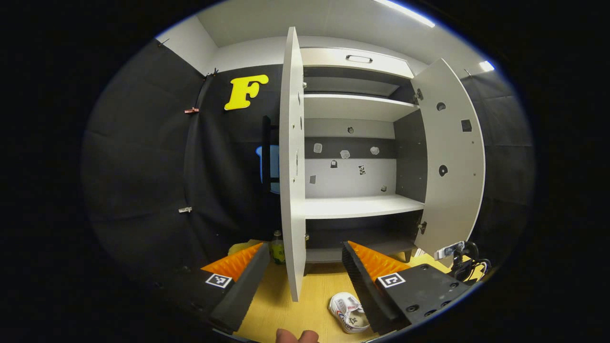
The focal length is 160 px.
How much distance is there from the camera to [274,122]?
0.87 m

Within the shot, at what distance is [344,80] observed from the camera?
0.57m

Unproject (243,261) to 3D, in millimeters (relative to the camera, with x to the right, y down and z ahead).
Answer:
(-52, 86, 103)

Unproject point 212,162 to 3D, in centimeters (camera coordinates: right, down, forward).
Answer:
(-56.9, -7.7, 81.9)

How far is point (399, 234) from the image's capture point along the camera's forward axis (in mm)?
561

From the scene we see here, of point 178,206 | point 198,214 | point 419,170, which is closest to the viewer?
point 419,170

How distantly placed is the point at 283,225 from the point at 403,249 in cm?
53.4

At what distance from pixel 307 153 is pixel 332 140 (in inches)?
5.66

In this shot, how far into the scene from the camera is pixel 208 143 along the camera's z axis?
81.0 centimetres

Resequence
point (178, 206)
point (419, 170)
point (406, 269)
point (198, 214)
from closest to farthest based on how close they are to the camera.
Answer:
point (406, 269) < point (419, 170) < point (178, 206) < point (198, 214)

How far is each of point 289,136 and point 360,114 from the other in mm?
568

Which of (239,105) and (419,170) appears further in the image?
(239,105)

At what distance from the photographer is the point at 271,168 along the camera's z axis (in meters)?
0.88

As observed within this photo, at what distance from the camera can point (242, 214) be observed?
85.4cm

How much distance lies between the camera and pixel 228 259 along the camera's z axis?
100 millimetres

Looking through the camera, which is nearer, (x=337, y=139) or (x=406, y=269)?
(x=406, y=269)

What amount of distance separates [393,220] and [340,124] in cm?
64.0

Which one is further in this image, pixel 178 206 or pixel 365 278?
pixel 178 206

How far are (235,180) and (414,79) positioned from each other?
113.1cm

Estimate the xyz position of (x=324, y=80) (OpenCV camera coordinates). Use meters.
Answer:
(0.096, -0.498, 0.590)

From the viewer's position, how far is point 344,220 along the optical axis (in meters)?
0.73

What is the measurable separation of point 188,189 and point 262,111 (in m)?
0.72

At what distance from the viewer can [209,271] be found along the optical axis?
7.4 centimetres
